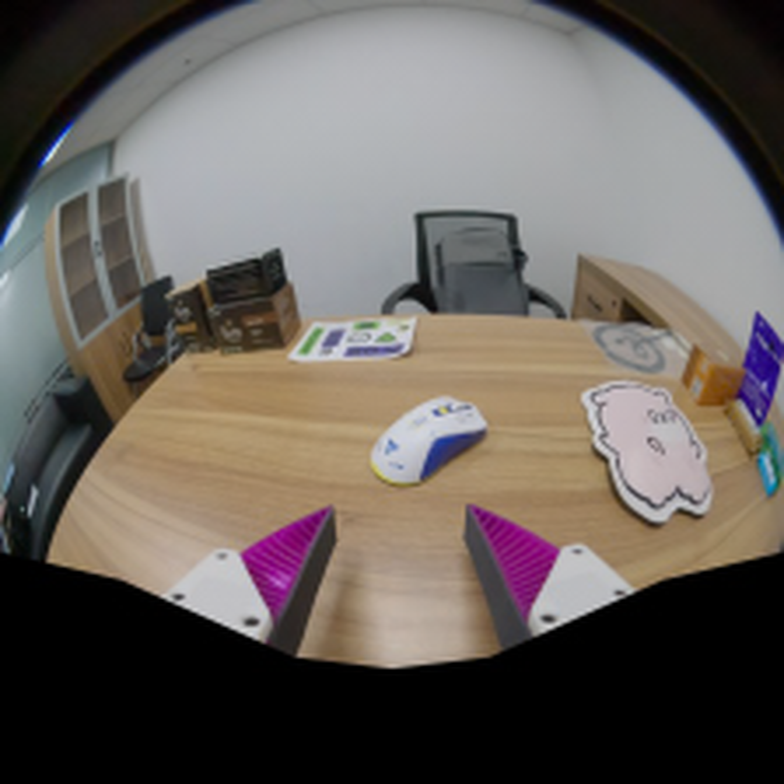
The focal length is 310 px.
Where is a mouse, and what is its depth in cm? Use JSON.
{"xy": [435, 432], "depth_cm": 27.8}
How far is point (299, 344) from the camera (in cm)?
51.5
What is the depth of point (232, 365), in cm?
49.1
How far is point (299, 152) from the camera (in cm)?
124.5
